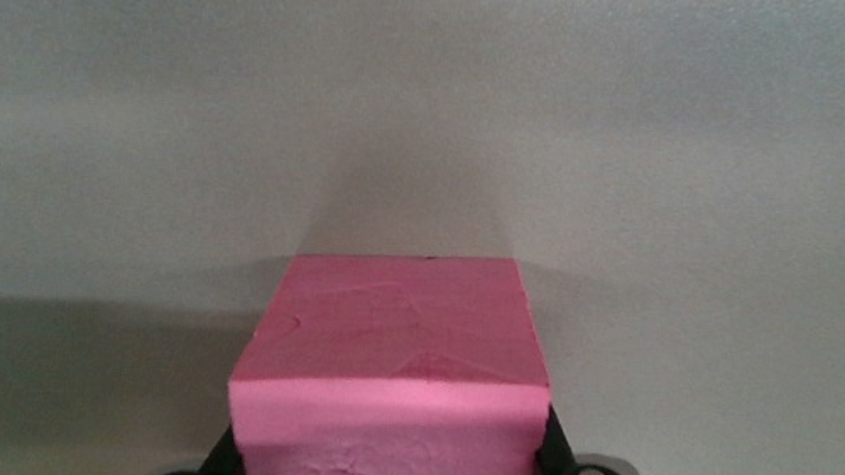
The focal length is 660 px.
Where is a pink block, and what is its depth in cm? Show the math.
Location: (391, 387)
Endpoints: (232, 418), (545, 418)
Size in the image = 545 - 232 = 313 px
Actual size ≈ 5.6 cm
Distance = focal length * actual size / size in the image = 660 * 5.6 / 313 = 11.8 cm
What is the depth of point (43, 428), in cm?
18.9
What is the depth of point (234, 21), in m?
0.15
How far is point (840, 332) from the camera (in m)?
0.18
